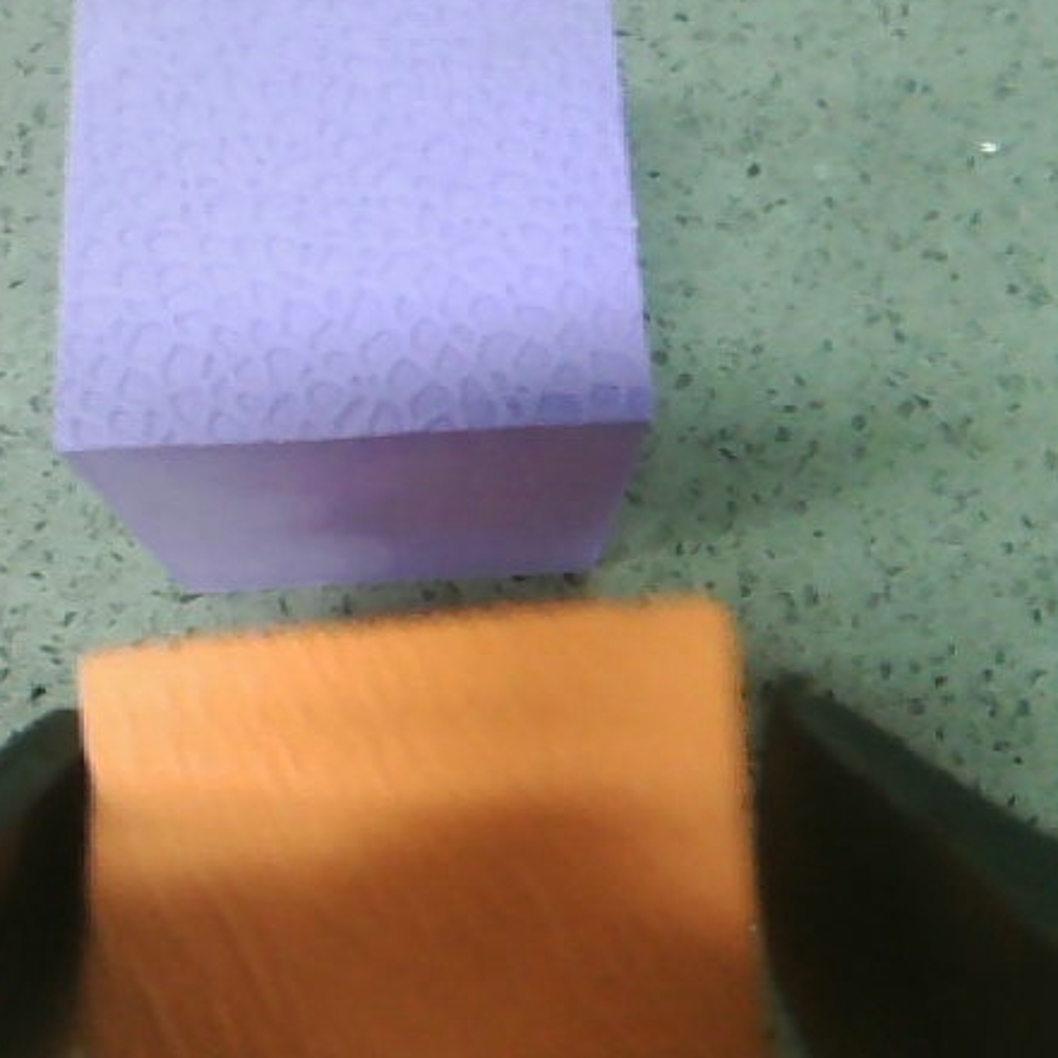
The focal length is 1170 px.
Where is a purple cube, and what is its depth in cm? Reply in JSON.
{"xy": [358, 341], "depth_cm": 12.0}
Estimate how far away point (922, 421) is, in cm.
17.8
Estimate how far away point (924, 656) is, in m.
0.167
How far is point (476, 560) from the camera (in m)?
0.163
